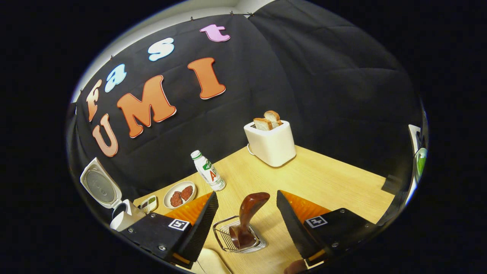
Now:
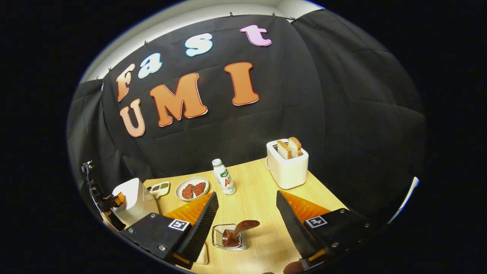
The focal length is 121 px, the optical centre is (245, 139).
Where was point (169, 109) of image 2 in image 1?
[138, 117]
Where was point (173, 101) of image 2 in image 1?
[140, 108]
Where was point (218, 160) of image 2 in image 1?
[197, 152]
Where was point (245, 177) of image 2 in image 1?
[231, 168]
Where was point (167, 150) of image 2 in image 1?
[145, 161]
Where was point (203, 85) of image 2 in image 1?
[169, 86]
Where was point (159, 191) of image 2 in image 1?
[148, 207]
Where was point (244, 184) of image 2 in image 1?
[232, 175]
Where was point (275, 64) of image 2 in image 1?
[235, 55]
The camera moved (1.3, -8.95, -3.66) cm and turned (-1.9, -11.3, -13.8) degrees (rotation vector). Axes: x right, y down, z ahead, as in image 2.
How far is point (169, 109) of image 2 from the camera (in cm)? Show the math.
Same point in image 1: (138, 117)
Lens distortion: too large to triangulate
Estimated depth: about 64.9 cm
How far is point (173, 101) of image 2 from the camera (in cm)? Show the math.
Same point in image 1: (140, 108)
Lens distortion: too large to triangulate
Estimated depth: about 63.4 cm
